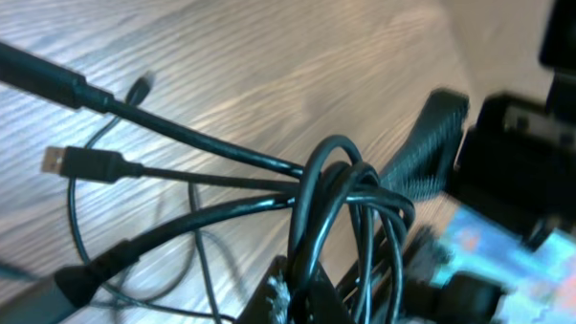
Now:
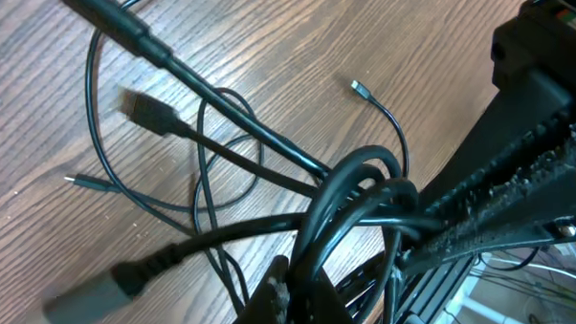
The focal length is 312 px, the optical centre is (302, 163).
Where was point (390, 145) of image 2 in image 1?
hidden
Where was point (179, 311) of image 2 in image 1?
out of view
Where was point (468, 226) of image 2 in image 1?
moved
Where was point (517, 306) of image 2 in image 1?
out of view
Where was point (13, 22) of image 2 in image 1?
out of view
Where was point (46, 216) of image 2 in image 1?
out of view
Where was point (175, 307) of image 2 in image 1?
out of view
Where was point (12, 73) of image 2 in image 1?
out of view
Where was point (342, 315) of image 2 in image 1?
on the gripper
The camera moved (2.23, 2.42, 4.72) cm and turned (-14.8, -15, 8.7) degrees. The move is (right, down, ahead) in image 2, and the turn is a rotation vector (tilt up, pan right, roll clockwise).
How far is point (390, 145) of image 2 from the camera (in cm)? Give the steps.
In image 1: hidden, so can't triangulate
Depth by eye ~ 37.3 cm
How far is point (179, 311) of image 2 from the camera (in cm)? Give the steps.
In image 1: out of view, so can't triangulate
Depth by eye ~ 29.1 cm
